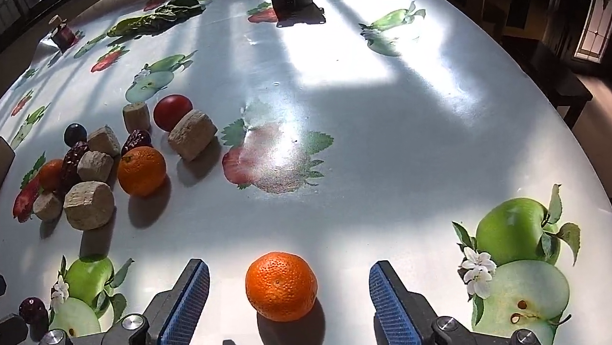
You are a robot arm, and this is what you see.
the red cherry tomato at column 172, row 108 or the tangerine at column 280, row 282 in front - The tangerine
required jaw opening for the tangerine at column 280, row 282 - 3.0 cm
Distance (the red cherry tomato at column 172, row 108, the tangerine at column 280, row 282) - 15.9 cm
